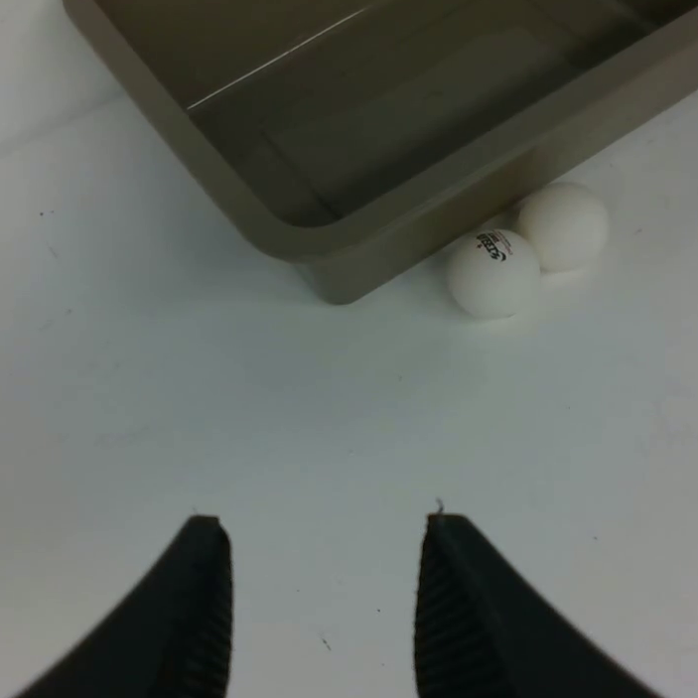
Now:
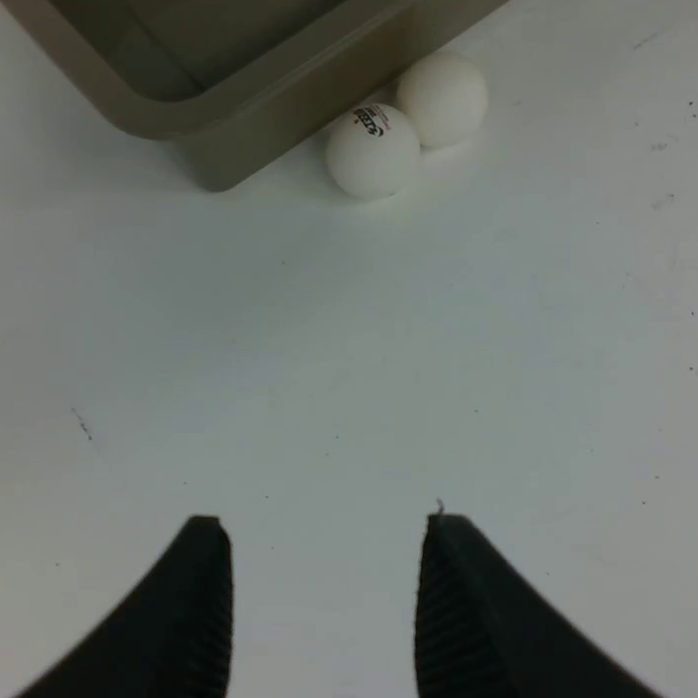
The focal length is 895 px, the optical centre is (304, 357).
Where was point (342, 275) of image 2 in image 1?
[458, 391]
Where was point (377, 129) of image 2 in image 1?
[500, 254]
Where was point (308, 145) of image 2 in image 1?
[429, 264]
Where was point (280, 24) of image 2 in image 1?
[405, 150]
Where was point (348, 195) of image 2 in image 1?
[467, 313]
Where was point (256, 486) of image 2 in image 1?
[367, 596]
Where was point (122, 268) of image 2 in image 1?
[247, 374]
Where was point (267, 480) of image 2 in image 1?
[378, 591]
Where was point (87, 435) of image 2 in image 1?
hidden
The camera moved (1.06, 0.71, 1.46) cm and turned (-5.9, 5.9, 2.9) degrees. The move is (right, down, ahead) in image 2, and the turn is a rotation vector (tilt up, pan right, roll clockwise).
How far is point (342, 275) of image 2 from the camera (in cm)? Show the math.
Match in image 1: (458, 391)
Lens distortion: small
With the camera's turn undone = (458, 391) rotated by (5.9, -5.9, -2.9) degrees = (364, 293)
Parallax in x = 364 − 342 = 22 px
Pixels from centre = 364 − 304 = 60 px
Depth = (focal length × move right − pixels from centre × move ahead) ÷ parallax = (895 × 1.06 − 60 × 1.46) ÷ 22 = (948.7 − 87.6) ÷ 22 = 861.1 ÷ 22 = 39.1 cm
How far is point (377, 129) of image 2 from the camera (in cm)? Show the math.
Match in image 1: (500, 254)
Lens distortion: small
With the camera's turn undone = (500, 254) rotated by (5.9, -5.9, -2.9) degrees = (400, 154)
Parallax in y = 154 − 129 = 25 px
Pixels from centre = 154 − 357 = -203 px
Depth = (focal length × move down − pixels from centre × move ahead) ÷ parallax = (895 × 0.71 − (-203) × 1.46) ÷ 25 = (635.45 − (-296.38)) ÷ 25 = 931.83 ÷ 25 = 37.3 cm
